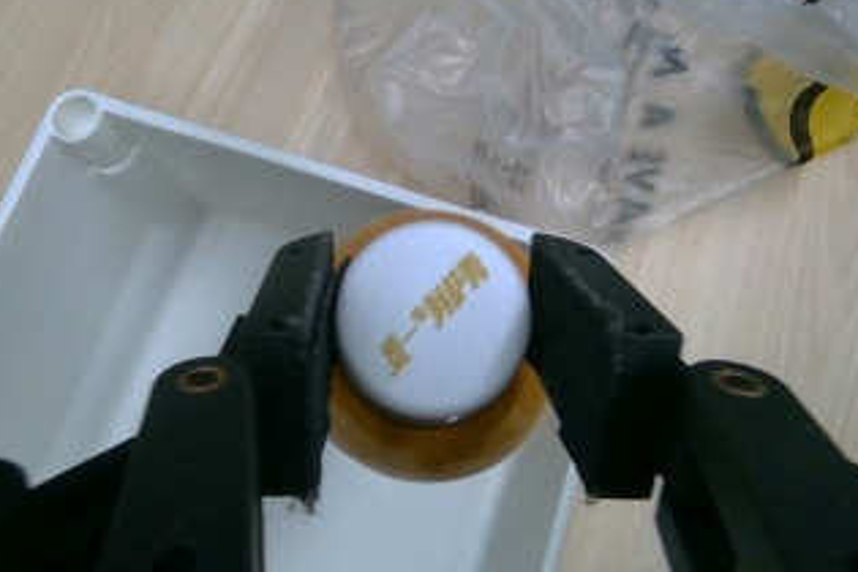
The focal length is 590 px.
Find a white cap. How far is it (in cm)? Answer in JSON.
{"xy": [431, 320], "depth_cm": 8.9}
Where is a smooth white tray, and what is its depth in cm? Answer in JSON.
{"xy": [151, 211], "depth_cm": 25.5}
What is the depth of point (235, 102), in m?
0.283
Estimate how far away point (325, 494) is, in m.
0.237
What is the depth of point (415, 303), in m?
0.090
